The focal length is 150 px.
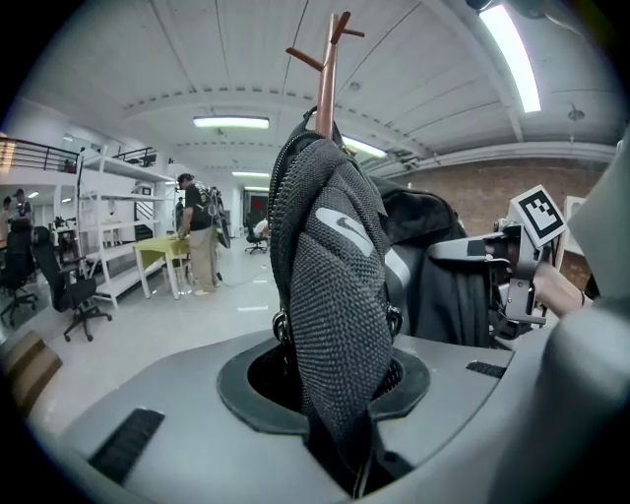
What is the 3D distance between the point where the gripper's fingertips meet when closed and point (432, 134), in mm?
3492

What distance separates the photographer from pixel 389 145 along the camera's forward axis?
255.9 centimetres

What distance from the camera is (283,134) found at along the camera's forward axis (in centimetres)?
265.4

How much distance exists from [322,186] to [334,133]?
0.245 metres

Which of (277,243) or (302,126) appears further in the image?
(302,126)

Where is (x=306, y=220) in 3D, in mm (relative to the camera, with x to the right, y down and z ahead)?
(-5, -16, 73)

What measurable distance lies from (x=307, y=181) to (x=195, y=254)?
2.366 metres

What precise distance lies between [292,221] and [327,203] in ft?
0.066

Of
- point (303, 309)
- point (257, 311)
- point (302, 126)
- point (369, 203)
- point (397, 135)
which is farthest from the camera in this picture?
point (397, 135)

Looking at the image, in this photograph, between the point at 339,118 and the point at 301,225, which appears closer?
the point at 301,225

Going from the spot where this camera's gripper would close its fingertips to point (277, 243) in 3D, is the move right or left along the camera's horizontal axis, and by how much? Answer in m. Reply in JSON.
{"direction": "left", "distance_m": 0.027}

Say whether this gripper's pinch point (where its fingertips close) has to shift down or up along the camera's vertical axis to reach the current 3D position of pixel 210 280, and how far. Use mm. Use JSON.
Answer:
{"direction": "down", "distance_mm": 367}

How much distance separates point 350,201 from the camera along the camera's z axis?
79 mm

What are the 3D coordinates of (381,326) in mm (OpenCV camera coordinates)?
(26, 30, 54)

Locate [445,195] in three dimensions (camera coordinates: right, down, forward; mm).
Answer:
(2623, -1152, 2371)

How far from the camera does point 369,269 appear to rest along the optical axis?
6.3 cm

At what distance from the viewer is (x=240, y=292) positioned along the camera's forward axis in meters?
2.009

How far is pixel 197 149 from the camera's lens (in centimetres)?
277.9

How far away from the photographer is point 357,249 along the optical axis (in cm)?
6.5

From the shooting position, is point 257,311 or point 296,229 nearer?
point 296,229

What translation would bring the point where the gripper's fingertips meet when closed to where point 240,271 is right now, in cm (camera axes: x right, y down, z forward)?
(-149.3, 32.9, 259.8)

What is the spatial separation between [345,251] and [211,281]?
247.6 centimetres

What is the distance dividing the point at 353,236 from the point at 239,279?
108.36 inches

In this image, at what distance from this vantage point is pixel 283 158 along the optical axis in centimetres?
7.6

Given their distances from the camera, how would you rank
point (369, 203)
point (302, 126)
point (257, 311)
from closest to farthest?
1. point (369, 203)
2. point (302, 126)
3. point (257, 311)

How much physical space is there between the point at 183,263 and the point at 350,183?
260.9cm

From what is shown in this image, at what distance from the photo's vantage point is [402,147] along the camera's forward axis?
232.5 centimetres
